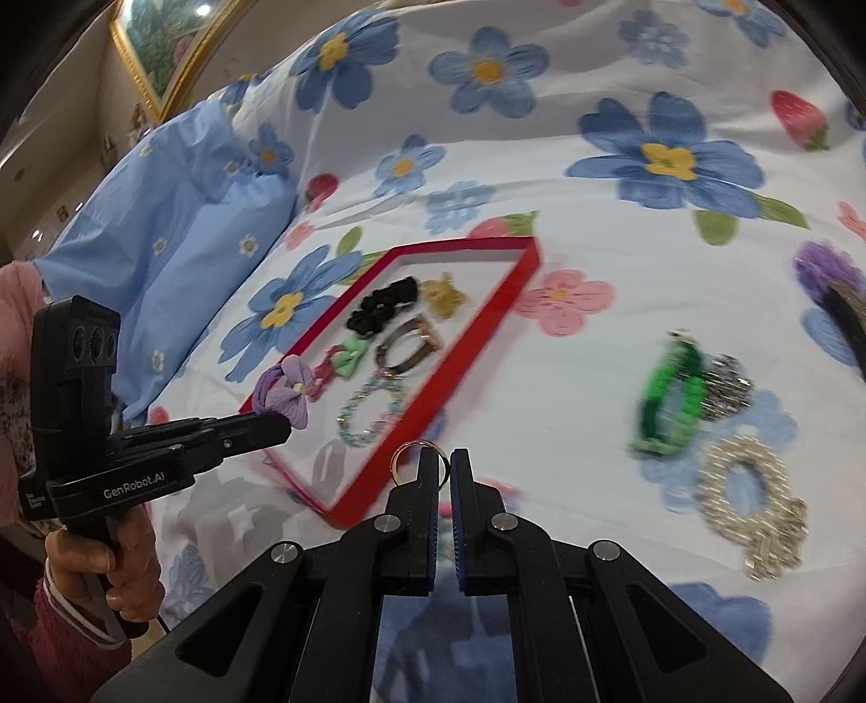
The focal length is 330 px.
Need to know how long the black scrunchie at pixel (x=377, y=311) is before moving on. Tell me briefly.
Maybe 3.3 inches.

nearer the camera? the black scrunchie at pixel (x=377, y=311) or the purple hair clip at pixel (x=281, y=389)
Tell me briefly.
Going with the purple hair clip.

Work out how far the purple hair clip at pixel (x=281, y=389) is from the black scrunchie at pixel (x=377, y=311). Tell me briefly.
Close to 6.5 inches.

